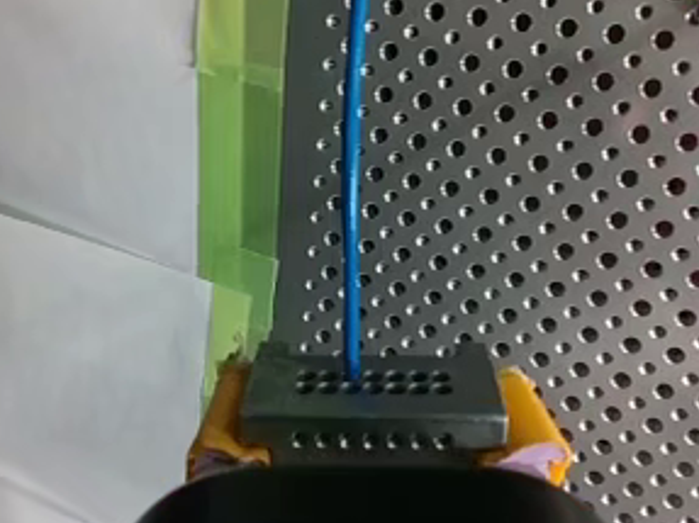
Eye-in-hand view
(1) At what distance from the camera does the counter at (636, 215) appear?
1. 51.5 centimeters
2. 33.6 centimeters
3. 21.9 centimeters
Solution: 2
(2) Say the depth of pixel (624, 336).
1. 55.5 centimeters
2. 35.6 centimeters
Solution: 2
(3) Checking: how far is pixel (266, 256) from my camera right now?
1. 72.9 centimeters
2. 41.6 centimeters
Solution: 2
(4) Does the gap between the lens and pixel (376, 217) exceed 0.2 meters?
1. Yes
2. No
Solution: 1
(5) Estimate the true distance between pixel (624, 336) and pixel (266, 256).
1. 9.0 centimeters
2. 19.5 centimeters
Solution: 2
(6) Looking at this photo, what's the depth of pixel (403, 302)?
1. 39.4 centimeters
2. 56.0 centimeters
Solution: 1
